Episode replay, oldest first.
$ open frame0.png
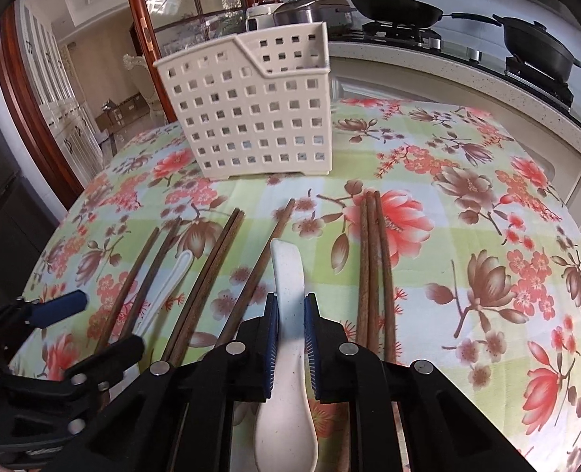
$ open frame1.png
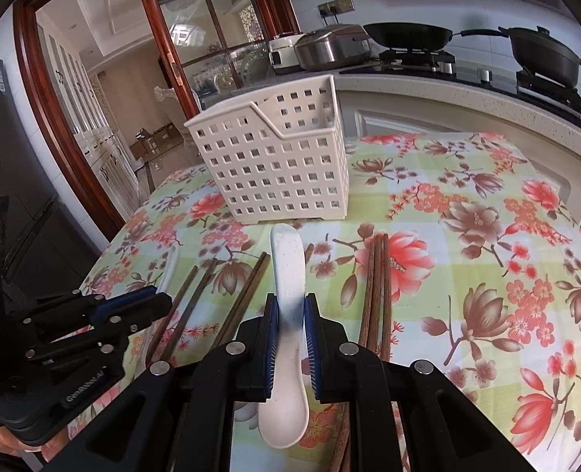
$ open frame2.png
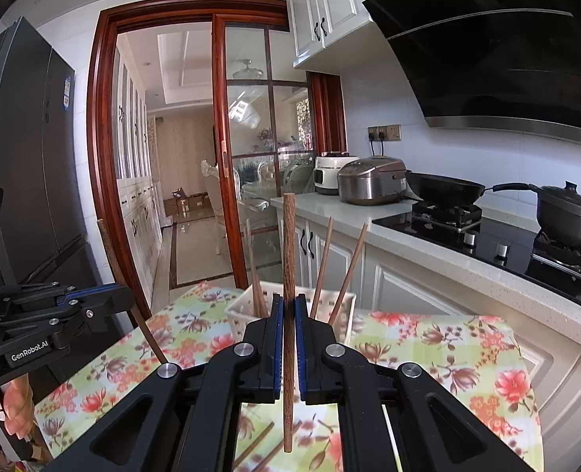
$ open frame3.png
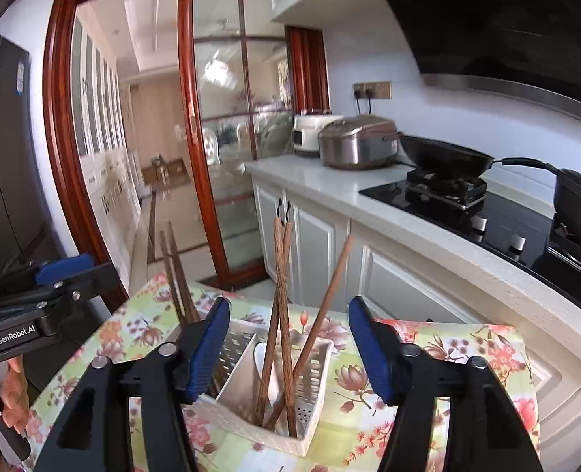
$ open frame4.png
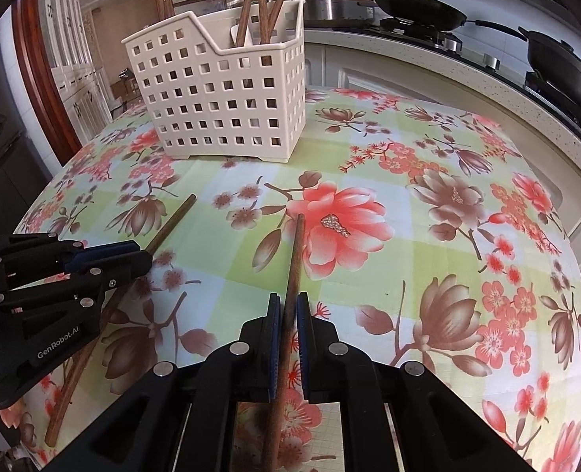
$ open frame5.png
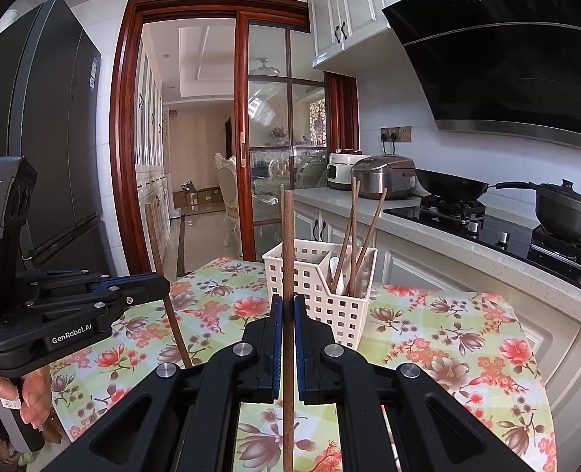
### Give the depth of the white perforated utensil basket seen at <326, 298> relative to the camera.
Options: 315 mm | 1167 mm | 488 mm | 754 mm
315 mm

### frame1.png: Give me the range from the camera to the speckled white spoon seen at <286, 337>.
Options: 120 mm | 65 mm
120 mm

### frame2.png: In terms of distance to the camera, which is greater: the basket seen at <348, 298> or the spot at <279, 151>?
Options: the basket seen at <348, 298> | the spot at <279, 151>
the spot at <279, 151>

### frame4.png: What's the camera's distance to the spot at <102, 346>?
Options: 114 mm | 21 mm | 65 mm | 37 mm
114 mm

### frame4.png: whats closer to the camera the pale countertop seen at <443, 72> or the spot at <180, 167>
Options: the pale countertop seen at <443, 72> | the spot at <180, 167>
the spot at <180, 167>

